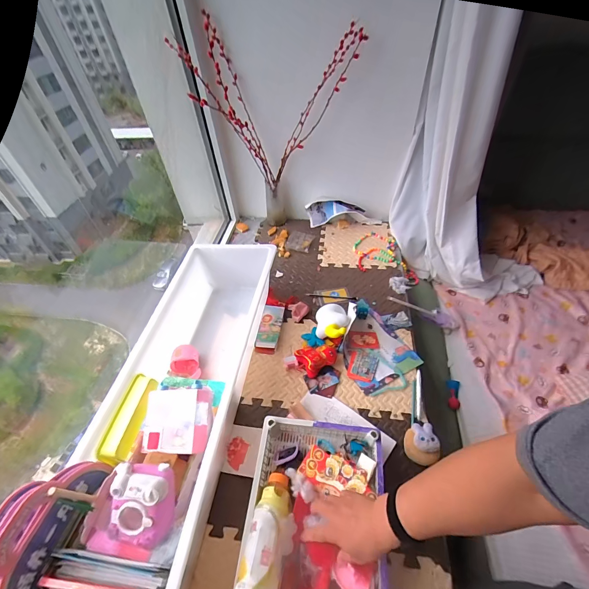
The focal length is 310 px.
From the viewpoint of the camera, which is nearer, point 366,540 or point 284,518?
point 366,540

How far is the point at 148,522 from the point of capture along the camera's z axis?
1.708 feet

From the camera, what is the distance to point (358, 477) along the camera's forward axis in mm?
613

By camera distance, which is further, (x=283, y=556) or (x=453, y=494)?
(x=283, y=556)

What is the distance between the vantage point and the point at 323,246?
4.268 feet

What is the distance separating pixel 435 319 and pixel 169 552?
39.76 inches

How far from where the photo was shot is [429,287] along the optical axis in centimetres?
127.3

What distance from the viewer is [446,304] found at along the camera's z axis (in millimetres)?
1245

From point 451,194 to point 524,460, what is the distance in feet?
3.423

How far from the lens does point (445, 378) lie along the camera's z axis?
104.6 centimetres

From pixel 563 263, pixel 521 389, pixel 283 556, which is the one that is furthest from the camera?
pixel 563 263

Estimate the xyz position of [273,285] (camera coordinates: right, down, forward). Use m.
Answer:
(-0.078, -0.034, 1.145)

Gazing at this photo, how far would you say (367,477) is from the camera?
24.08 inches

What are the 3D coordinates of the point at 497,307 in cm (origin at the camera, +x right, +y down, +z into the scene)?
(81.7, 5.3, 123.0)

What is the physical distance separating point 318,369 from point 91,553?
584mm

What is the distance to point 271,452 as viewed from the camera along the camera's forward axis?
706 mm

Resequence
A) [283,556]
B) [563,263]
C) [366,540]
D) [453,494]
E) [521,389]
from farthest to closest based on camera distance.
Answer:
[563,263] > [521,389] > [283,556] > [366,540] > [453,494]

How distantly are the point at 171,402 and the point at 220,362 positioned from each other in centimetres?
21.8

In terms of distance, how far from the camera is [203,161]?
124.8 centimetres

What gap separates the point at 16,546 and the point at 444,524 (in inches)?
25.53

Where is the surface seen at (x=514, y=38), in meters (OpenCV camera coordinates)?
(0.593, -0.691, 0.826)

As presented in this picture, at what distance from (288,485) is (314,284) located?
0.679 meters

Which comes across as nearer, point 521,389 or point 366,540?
point 366,540
